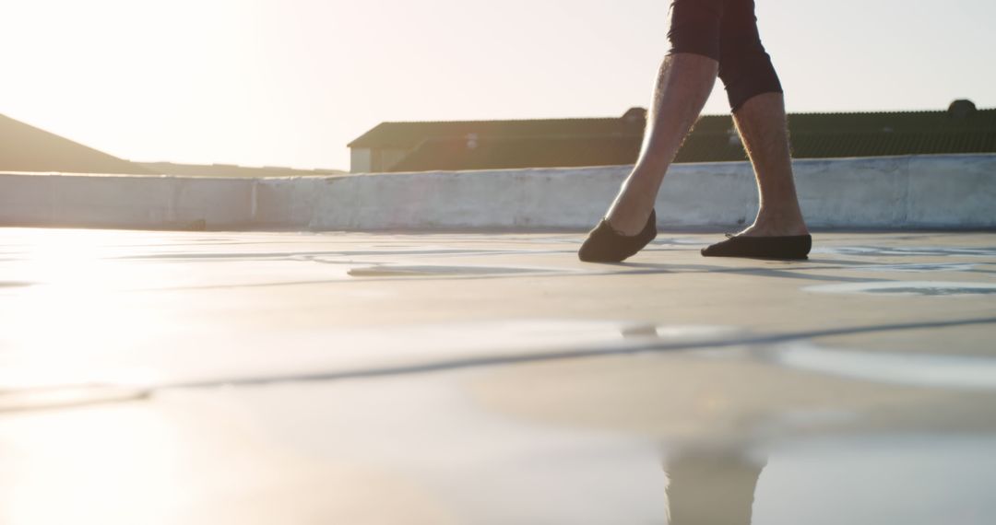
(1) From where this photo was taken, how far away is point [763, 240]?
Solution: Roughly 13 ft
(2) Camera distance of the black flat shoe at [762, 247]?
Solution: Roughly 13 ft
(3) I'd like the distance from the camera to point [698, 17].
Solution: Roughly 12 ft
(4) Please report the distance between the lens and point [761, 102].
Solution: Roughly 13 ft
